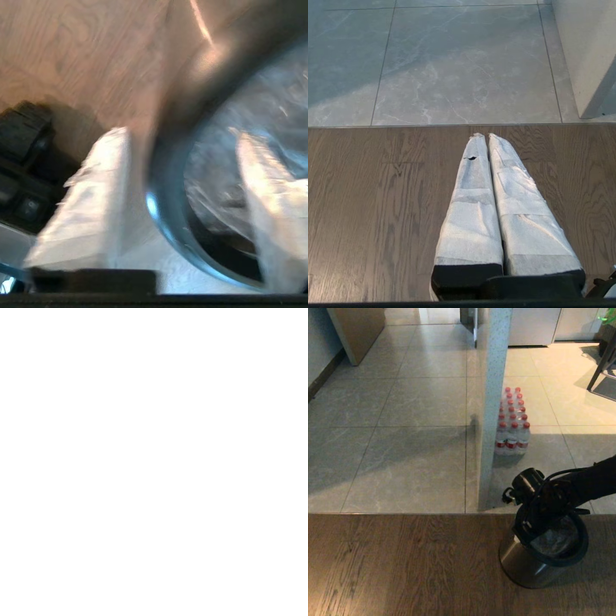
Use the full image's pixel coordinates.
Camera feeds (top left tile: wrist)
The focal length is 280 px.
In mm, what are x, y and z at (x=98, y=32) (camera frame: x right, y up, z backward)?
(-82, 176, -405)

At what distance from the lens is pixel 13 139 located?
1.375ft

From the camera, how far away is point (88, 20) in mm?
397

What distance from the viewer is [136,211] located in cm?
63.1

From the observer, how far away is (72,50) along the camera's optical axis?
426mm

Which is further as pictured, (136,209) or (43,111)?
(136,209)

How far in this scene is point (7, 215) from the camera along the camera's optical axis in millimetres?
327

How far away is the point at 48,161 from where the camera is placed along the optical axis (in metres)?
0.558

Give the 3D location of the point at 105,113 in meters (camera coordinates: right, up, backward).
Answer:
(-0.085, 0.070, -0.485)

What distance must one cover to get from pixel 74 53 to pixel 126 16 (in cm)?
10.0

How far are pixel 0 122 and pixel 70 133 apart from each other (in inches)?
4.87

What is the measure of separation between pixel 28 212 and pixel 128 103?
23.0 centimetres

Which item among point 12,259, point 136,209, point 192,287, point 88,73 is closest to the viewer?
point 12,259

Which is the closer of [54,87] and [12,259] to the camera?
[12,259]

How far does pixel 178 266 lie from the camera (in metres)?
0.741

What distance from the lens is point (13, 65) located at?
453 mm

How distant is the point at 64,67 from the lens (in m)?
0.443

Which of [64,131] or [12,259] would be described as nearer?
[12,259]

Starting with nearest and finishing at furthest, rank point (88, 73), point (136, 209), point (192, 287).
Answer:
point (88, 73) → point (136, 209) → point (192, 287)

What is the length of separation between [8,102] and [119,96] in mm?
206

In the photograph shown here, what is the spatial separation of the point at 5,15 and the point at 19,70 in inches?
3.23

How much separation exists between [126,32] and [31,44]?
0.494 ft

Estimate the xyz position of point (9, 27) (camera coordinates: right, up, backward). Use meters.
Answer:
(-0.217, 0.189, -0.418)
